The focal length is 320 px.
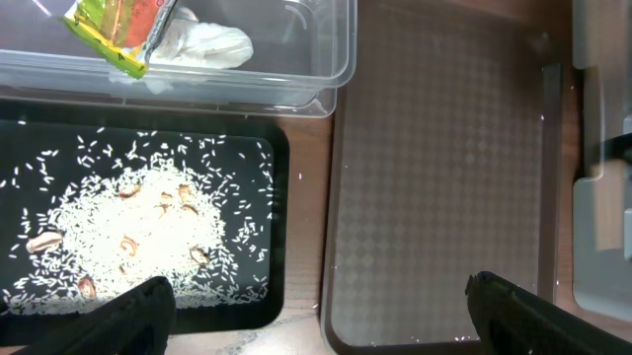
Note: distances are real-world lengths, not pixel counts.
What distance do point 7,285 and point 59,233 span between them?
56mm

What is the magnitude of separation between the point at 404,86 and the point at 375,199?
13.7cm

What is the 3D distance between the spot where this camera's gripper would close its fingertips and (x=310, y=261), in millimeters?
247

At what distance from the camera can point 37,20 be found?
0.284 metres

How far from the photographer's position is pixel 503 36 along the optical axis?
410mm

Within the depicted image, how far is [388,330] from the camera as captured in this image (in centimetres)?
35.2

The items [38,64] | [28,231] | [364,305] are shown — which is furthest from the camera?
[364,305]

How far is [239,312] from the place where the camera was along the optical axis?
0.310 meters

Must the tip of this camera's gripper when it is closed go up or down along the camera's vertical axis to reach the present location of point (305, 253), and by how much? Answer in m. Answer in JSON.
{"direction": "down", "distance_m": 0.045}

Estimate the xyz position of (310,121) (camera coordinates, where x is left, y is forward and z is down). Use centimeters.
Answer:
(0.8, 34.3, -6.0)

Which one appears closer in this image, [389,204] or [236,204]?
[236,204]

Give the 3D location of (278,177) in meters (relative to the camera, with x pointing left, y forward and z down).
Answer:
(0.040, 0.330, 0.000)

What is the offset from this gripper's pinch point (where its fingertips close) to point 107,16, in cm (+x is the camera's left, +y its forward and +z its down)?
(13.4, 10.8, -13.7)

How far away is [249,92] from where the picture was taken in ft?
0.914

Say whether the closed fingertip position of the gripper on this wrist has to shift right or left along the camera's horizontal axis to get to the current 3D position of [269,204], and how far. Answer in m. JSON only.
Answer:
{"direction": "left", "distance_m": 0.049}

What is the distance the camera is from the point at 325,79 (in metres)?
0.240

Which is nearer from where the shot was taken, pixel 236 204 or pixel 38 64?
pixel 38 64

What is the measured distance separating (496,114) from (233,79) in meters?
0.332

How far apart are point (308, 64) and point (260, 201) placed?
6.07 inches

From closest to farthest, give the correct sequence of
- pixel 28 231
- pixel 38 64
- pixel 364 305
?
1. pixel 38 64
2. pixel 28 231
3. pixel 364 305

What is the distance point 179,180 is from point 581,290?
1.651 ft

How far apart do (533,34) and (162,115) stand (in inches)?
18.49

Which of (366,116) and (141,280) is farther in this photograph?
(366,116)

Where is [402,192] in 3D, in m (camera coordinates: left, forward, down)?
(-0.095, 0.365, 0.017)

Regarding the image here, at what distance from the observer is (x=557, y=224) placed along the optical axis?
0.416 m

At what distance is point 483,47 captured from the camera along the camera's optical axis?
40.2 centimetres

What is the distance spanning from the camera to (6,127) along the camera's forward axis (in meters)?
0.274
